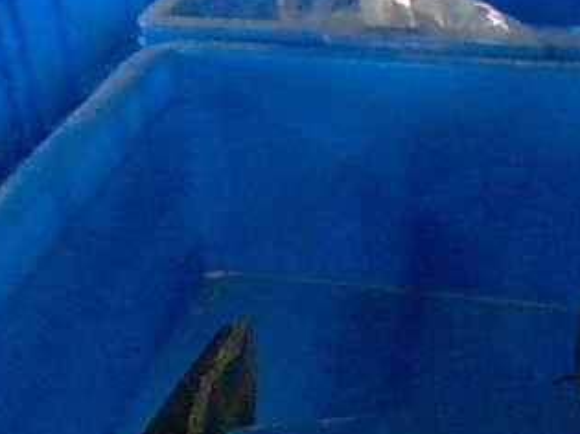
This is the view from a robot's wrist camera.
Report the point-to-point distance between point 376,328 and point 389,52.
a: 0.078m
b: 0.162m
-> b
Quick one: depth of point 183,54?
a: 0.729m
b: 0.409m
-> b
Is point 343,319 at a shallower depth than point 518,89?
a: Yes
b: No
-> b
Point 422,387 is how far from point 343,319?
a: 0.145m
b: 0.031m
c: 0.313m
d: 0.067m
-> d
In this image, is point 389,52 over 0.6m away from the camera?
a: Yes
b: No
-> b
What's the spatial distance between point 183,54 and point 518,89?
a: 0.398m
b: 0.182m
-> b
